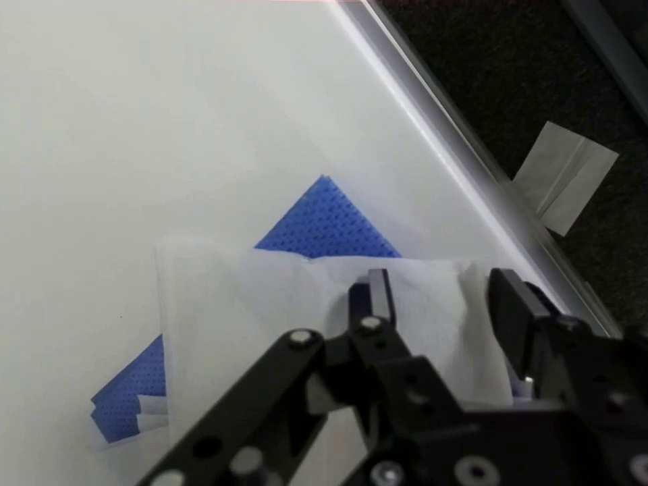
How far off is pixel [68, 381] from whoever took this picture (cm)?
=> 25.8 centimetres.
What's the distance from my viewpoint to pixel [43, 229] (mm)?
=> 240 millimetres.
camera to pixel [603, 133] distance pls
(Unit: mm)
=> 910 millimetres.
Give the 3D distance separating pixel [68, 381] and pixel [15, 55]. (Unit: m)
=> 0.166 metres.
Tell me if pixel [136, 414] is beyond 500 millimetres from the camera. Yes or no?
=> No.
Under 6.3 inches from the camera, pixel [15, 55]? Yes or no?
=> No.
